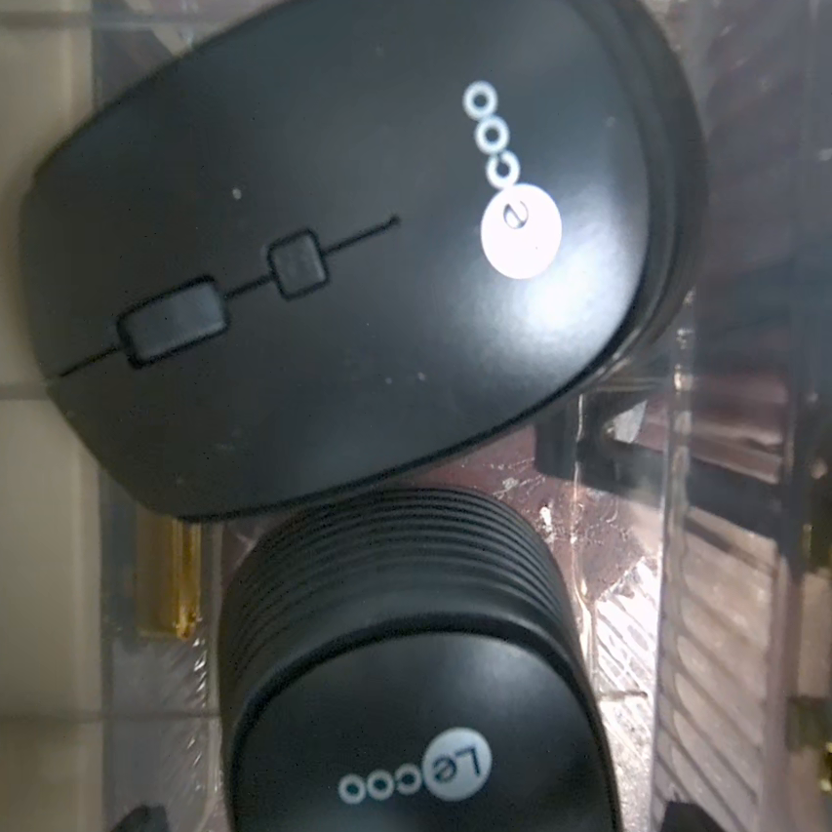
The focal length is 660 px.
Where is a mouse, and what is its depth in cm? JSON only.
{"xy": [417, 771], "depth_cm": 9.4}
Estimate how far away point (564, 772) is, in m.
0.096
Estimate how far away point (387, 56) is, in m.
0.080
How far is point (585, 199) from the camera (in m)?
0.082
